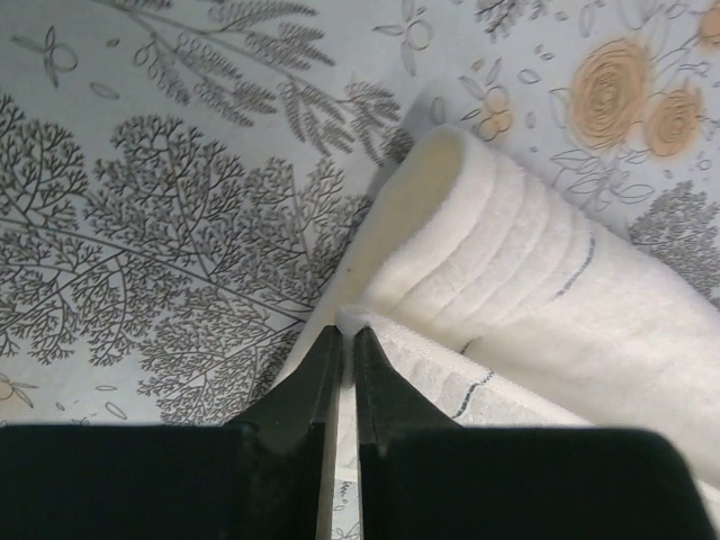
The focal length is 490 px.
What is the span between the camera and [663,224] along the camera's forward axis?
0.736 feet

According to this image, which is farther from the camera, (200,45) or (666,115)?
(666,115)

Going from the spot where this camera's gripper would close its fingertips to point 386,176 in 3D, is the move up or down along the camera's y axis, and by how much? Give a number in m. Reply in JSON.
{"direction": "up", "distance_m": 0.052}

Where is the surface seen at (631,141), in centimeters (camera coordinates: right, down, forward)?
(11.0, -5.2, 19.7)

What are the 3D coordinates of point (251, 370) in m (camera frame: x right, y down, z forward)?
(-0.039, 0.036, 0.171)

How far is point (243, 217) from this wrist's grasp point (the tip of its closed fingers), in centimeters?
4.9

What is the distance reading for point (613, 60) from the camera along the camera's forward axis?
0.583 ft

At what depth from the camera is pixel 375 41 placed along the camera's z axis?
0.143m

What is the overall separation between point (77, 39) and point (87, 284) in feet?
0.213

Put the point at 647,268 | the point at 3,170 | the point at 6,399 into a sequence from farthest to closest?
1. the point at 647,268
2. the point at 6,399
3. the point at 3,170

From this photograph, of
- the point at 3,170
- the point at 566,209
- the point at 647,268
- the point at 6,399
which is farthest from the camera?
the point at 647,268

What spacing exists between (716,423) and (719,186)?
0.181 meters

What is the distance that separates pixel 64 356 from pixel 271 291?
0.213 feet

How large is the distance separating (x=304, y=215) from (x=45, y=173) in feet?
0.235

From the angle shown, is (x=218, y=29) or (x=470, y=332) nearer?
(x=218, y=29)

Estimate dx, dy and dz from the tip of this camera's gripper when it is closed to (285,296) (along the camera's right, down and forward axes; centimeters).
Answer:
(-2.1, -1.2, 1.6)

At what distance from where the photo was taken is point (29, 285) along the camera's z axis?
0.133 metres

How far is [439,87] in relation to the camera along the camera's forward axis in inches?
6.14

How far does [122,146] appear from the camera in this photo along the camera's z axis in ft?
0.420

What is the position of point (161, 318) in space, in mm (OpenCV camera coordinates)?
(-63, 15, 151)

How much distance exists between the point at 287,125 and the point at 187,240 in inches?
1.79

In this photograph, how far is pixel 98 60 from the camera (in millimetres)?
119

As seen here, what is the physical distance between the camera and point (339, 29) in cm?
13.7

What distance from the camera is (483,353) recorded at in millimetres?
207

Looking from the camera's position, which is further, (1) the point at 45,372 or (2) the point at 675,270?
(2) the point at 675,270

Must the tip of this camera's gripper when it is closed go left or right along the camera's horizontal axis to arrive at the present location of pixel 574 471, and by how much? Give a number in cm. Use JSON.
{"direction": "right", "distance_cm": 1.9}
